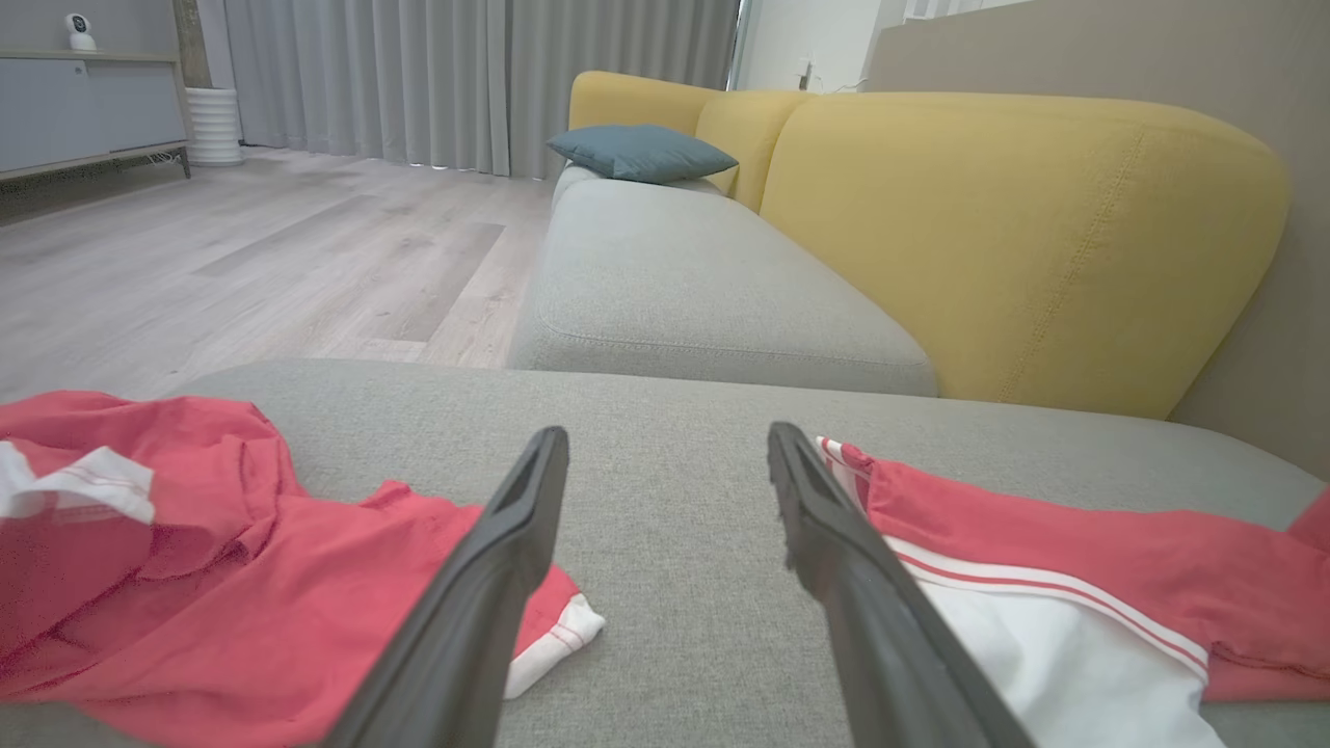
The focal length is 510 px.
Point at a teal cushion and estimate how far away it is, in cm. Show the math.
Pixel: (653, 154)
Edges: (559, 154), (726, 154)
Span in the image = 726 - 559 = 167 px
True span ≈ 55.6 cm
Distance from the camera = focal length × true span / span in the image = 510 × 55.6 / 167 = 169.8 cm
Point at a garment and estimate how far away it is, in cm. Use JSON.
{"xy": [210, 590], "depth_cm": 17.5}
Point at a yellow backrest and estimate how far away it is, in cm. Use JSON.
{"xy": [1055, 226], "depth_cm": 57.1}
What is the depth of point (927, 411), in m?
0.445
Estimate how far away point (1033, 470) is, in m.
0.368
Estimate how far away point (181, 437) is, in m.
0.259
